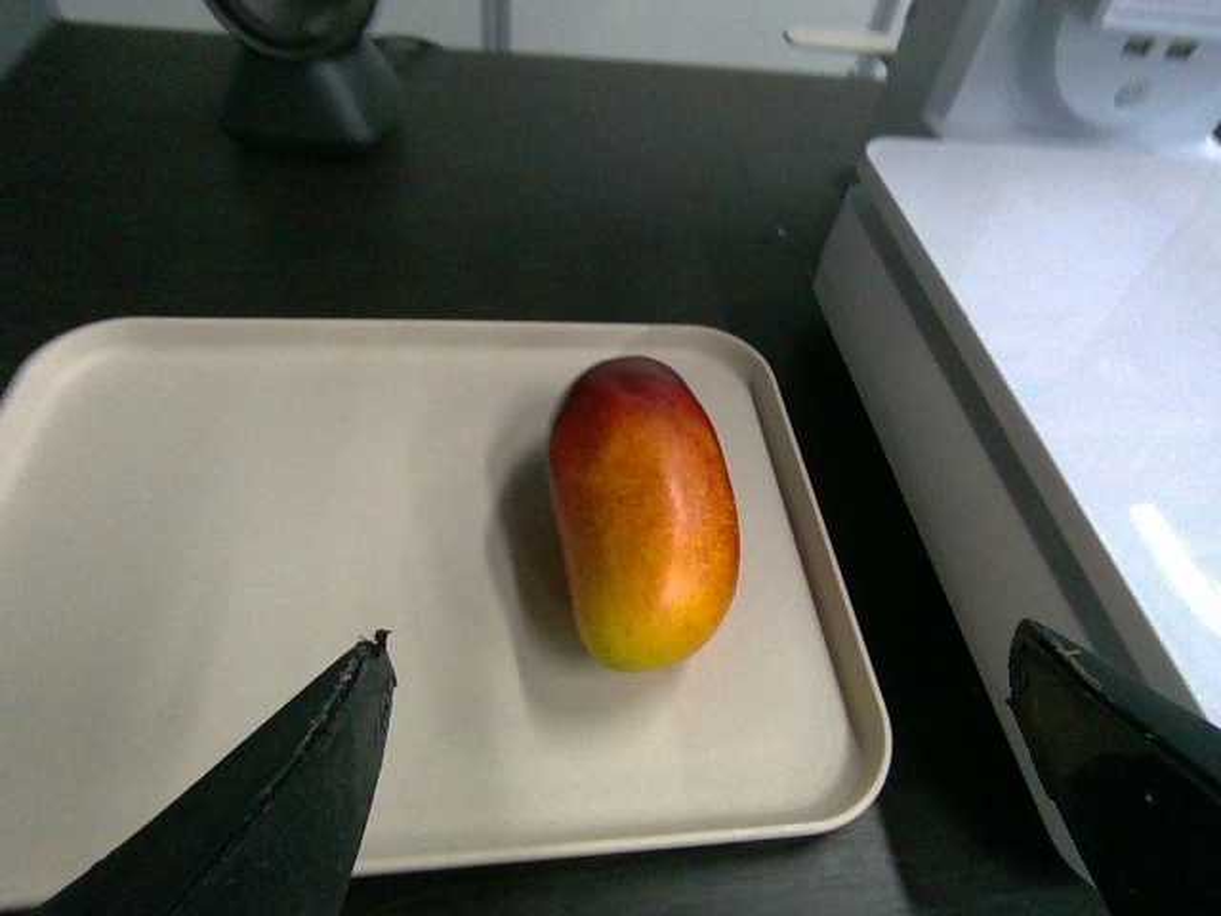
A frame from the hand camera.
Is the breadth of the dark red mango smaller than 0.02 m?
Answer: No
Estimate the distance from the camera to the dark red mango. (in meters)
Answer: 0.225 m
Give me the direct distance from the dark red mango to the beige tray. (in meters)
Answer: 0.157 m
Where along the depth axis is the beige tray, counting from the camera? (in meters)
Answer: 0.276 m
